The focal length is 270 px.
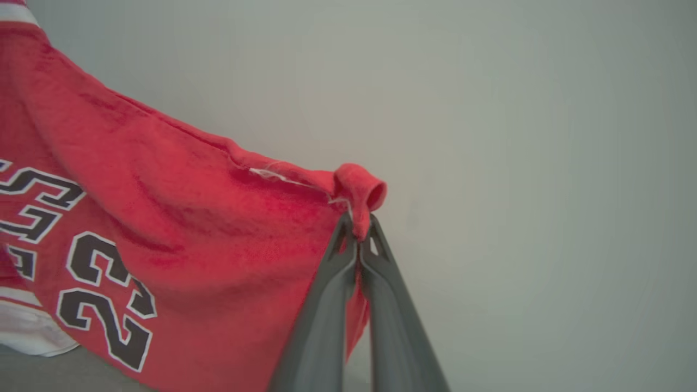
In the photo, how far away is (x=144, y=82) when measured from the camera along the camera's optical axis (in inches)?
12.67

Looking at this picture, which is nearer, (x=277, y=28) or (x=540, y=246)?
(x=540, y=246)

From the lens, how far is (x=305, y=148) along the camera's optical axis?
285 millimetres

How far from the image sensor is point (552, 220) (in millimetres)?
264

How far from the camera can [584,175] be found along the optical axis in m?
0.27

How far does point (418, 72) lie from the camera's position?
295mm

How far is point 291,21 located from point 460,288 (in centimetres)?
36.1

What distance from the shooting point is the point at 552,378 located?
1.026 feet

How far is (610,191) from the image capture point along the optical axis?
261 mm

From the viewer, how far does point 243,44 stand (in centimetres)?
27.8

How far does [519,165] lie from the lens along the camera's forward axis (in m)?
0.28

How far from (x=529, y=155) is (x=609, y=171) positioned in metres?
0.08

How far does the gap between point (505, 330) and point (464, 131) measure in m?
0.24

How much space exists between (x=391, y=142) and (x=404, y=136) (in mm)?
16

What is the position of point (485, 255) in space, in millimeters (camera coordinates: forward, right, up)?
(272, 143, -61)

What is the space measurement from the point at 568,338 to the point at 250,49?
0.46 meters

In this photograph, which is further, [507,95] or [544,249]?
[507,95]

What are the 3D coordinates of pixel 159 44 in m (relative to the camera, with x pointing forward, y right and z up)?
(0.291, -0.209, 0.170)

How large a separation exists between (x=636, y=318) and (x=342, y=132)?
1.136 ft

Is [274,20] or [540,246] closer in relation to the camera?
[540,246]

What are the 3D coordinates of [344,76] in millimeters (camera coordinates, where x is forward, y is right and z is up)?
(296, -2, 133)
